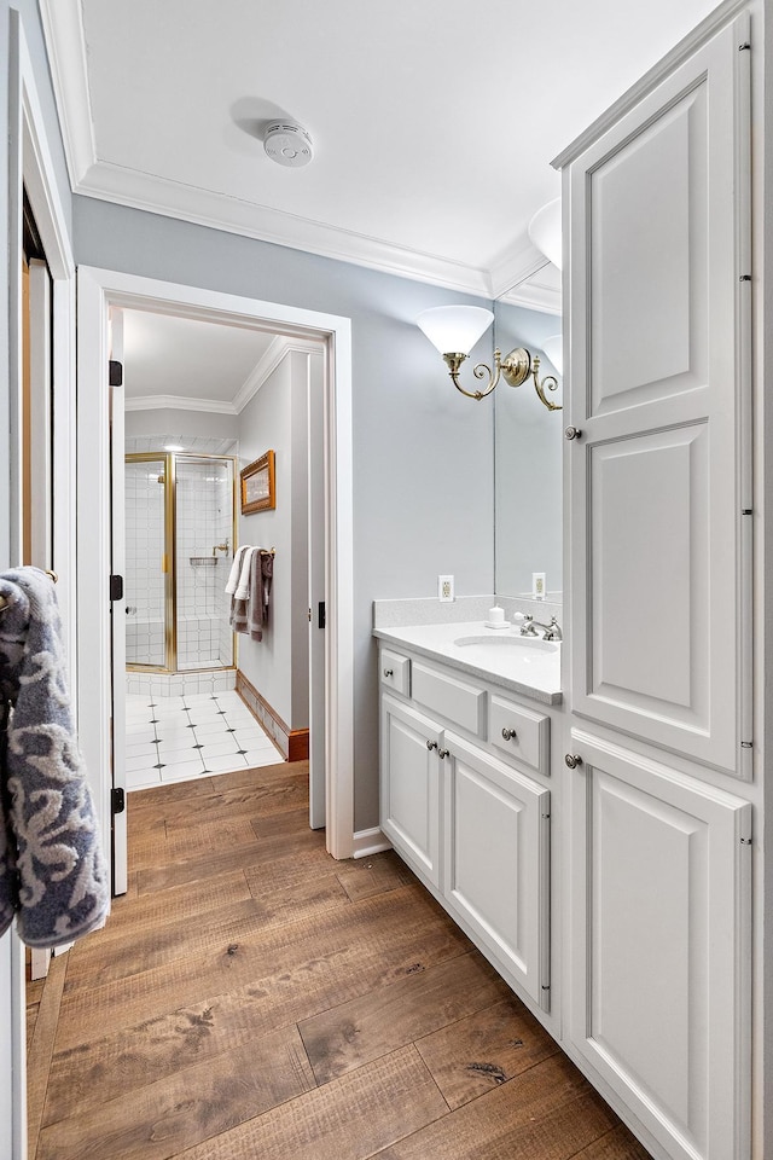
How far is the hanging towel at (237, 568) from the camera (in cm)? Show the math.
Edges: (243, 545), (228, 595)
Real size ~ 38.1 cm
Apparent size = sqrt((243 - 228)**2 + (595 - 545)**2) = 52 px
Focal length ~ 580 px
Depth = focal length * real size / apparent size = 580 * 38.1 / 52 = 425.0 cm
